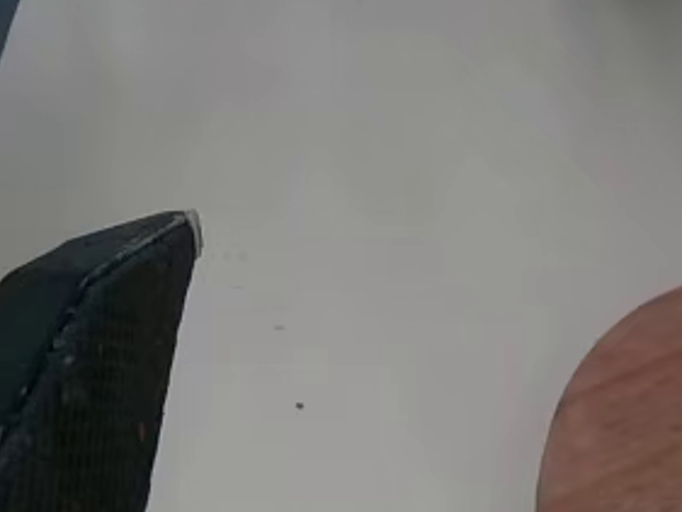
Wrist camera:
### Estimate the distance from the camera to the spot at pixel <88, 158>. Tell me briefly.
Roughly 293 mm from the viewpoint.

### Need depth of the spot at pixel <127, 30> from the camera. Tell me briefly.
Close to 328 mm.

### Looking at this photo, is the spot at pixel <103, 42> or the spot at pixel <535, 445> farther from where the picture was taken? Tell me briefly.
The spot at pixel <103, 42>, by depth.

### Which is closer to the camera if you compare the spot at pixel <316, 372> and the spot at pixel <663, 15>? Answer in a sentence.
The spot at pixel <316, 372> is closest.

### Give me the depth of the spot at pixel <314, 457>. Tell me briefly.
Around 232 mm.

